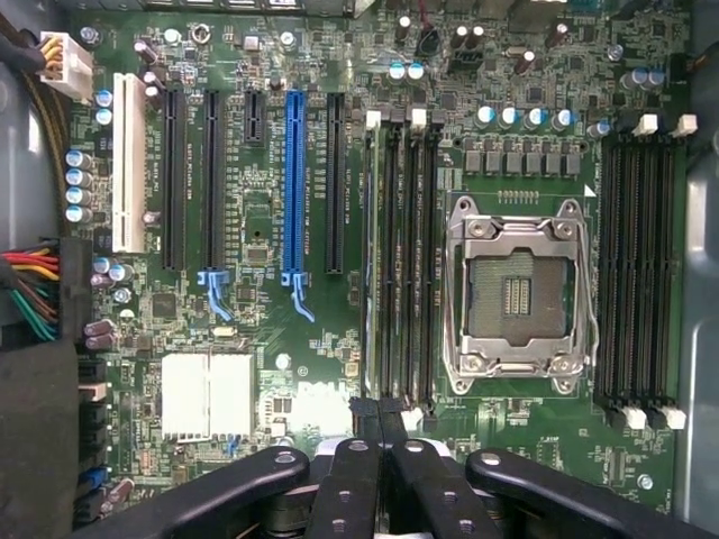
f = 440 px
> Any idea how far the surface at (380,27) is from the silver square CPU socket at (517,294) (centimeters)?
15.6 cm
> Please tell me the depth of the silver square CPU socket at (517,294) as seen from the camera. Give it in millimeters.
231 mm
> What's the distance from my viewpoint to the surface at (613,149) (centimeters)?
22.8 cm
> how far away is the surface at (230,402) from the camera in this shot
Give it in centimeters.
22.2 cm
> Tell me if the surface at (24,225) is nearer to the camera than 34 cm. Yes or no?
Yes
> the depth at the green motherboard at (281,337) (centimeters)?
23.0 cm
